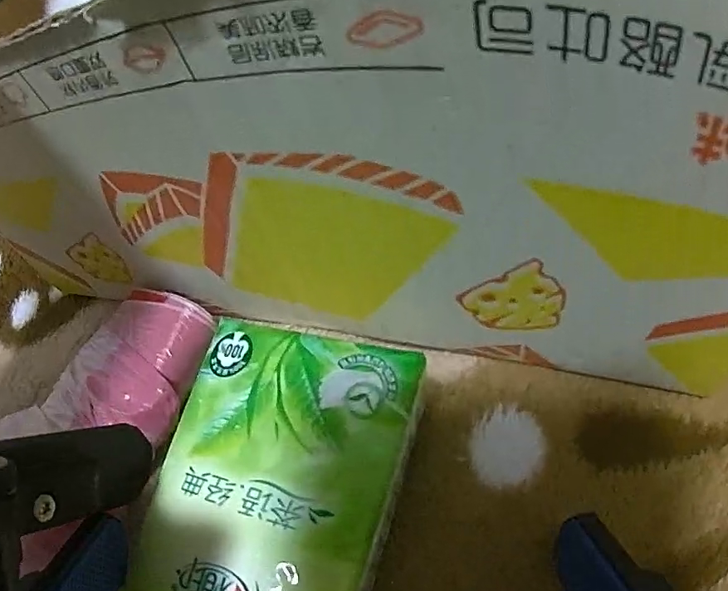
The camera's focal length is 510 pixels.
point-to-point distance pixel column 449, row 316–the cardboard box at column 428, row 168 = 5 centimetres.
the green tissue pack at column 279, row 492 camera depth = 9 centimetres.
